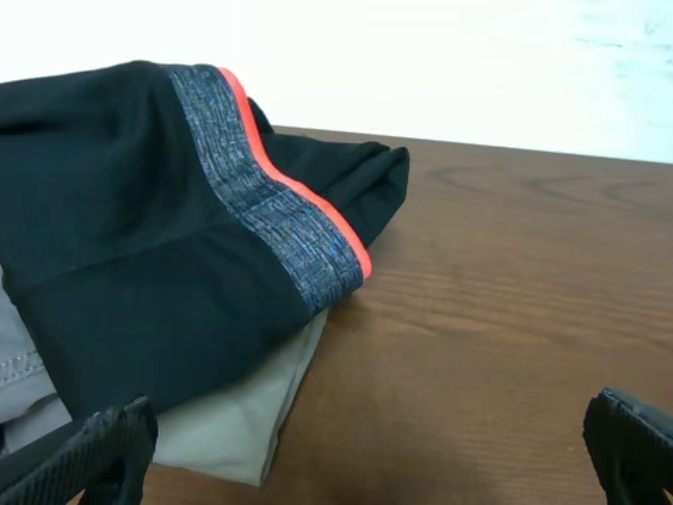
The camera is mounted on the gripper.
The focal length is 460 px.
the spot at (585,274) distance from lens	38.3 centimeters.
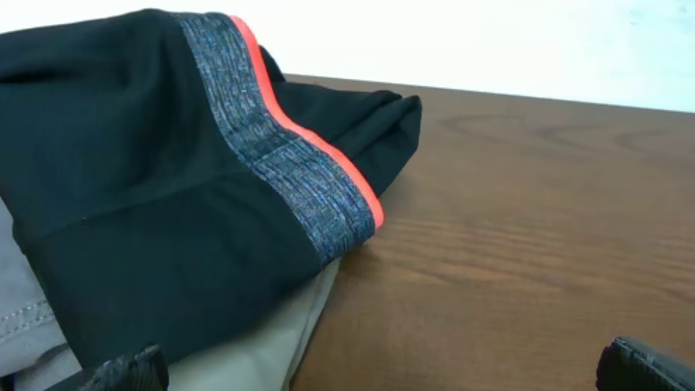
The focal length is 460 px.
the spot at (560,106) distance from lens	56.9 centimeters.
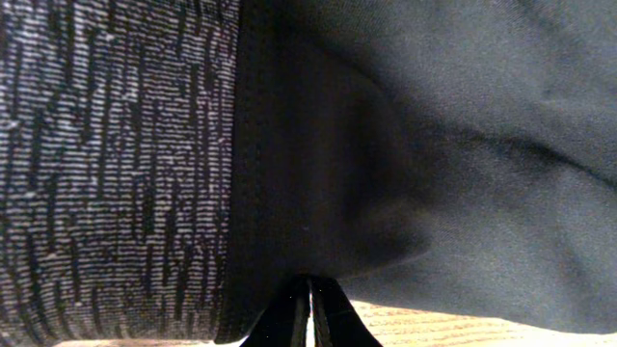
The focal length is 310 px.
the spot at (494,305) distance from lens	12.8 centimeters.
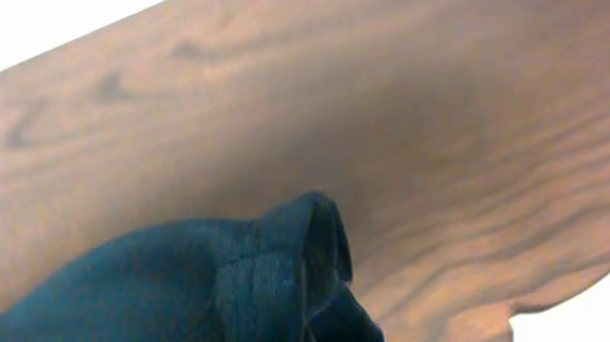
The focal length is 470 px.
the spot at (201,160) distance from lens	34.0 centimeters.
